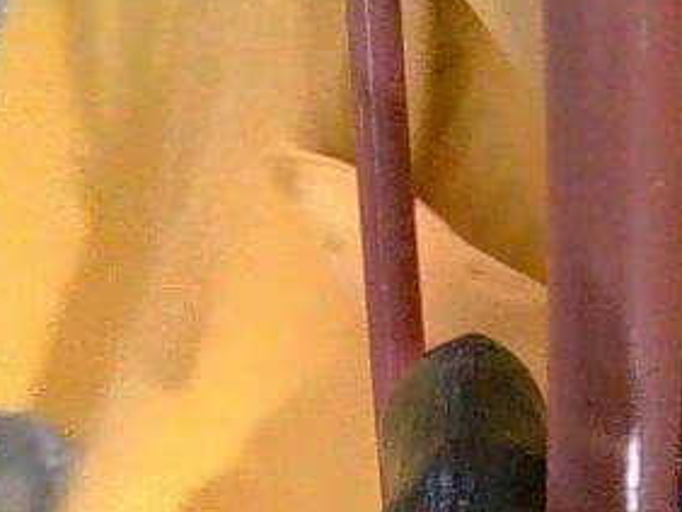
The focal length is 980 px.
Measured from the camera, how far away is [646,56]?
58 millimetres

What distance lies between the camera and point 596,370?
0.057 meters

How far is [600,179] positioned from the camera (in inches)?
2.26

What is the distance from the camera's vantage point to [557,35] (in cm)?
5.9

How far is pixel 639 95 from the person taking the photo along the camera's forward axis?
0.189 feet

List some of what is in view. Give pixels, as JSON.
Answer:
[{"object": "reddish hanger", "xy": [615, 266]}]

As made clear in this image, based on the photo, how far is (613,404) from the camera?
2.24 inches

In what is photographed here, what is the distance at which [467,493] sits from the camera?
0.204 feet

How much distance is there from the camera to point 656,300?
0.057 metres
